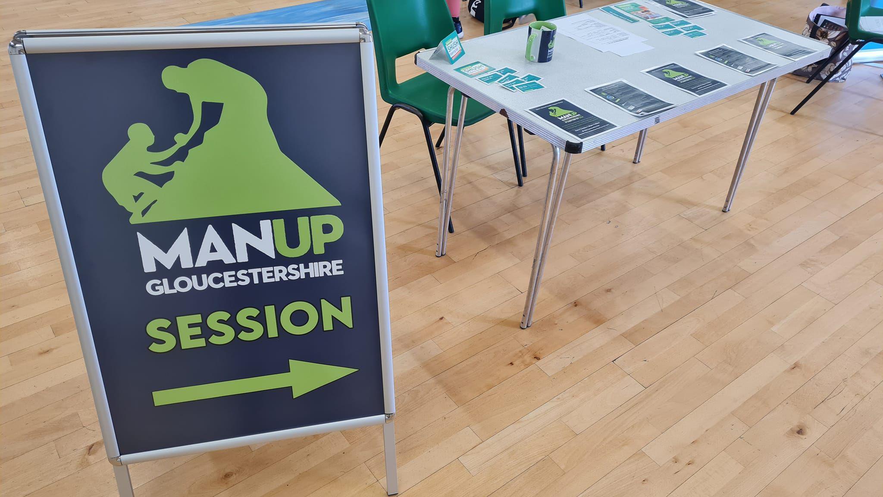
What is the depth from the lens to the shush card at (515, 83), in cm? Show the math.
Edge pixels: (501, 86), (527, 82)
Actual size parallel to the image plane ≈ 8.9 cm
Size in the image = √((527 - 501)² + (86 - 82)²) = 26 px
Focal length ≈ 650 px
Depth = focal length × actual size / size in the image = 650 × 8.9 / 26 = 222.5 cm
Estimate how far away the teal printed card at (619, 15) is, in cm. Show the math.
Edge pixels: (603, 7), (636, 22)
Actual size parallel to the image plane ≈ 15.7 cm
Size in the image = √((636 - 603)² + (22 - 7)²) = 36 px
Depth = focal length × actual size / size in the image = 650 × 15.7 / 36 = 283.5 cm
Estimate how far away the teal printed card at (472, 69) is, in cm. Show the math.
Edge pixels: (454, 68), (495, 69)
Actual size parallel to the image plane ≈ 13.9 cm
Size in the image = √((495 - 454)² + (69 - 68)²) = 41 px
Depth = focal length × actual size / size in the image = 650 × 13.9 / 41 = 220.4 cm
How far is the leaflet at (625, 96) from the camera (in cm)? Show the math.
Edge pixels: (586, 90), (674, 106)
Actual size parallel to the image plane ≈ 28.8 cm
Size in the image = √((674 - 586)² + (106 - 90)²) = 89 px
Depth = focal length × actual size / size in the image = 650 × 28.8 / 89 = 210.3 cm
